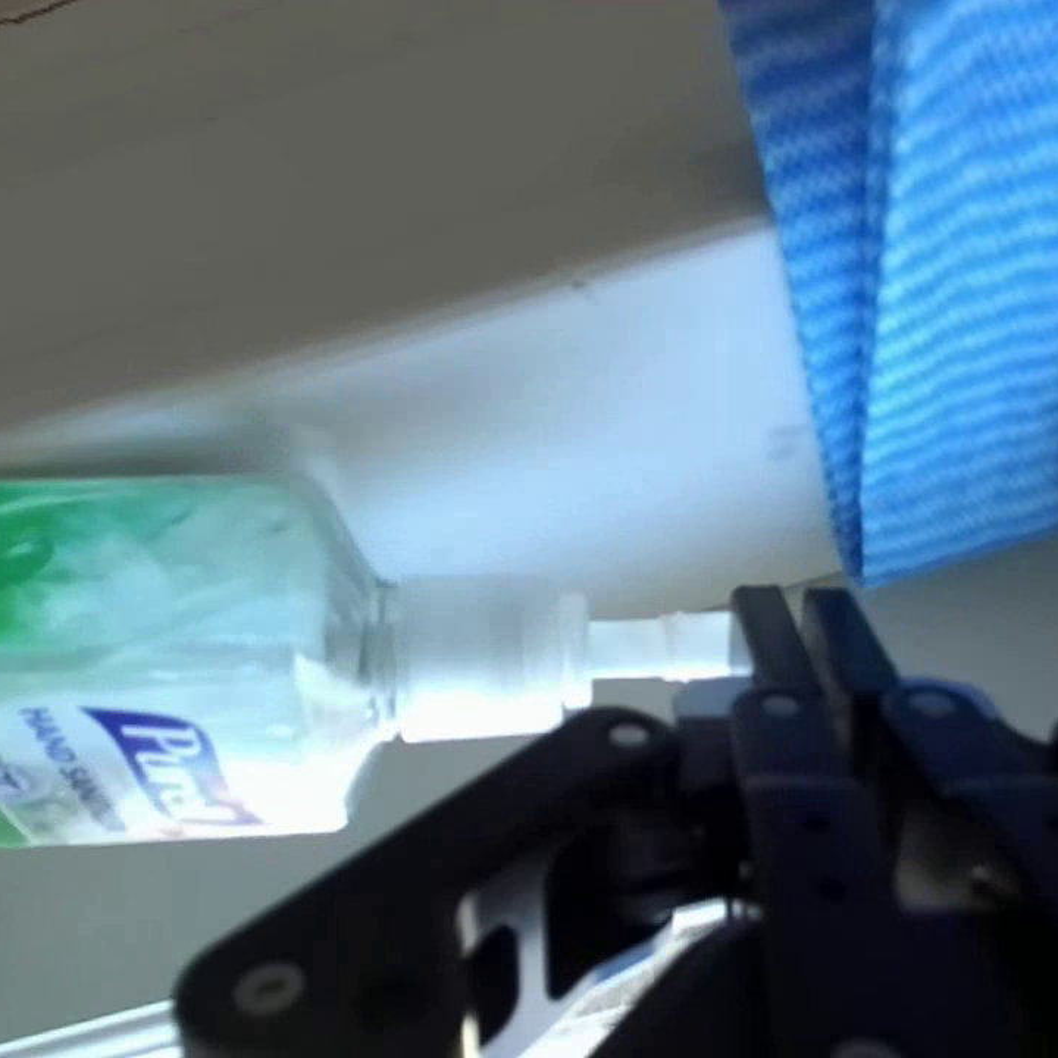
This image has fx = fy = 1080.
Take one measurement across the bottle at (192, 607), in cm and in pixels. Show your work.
Real size ~ 5.9 cm
Opposite edges: (190, 476), (198, 836)
Size in pixels = sqrt((198 - 190)**2 + (836 - 476)**2) = 360 px
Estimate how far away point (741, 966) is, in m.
0.09
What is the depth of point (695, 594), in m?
0.23
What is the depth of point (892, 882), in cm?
9.1
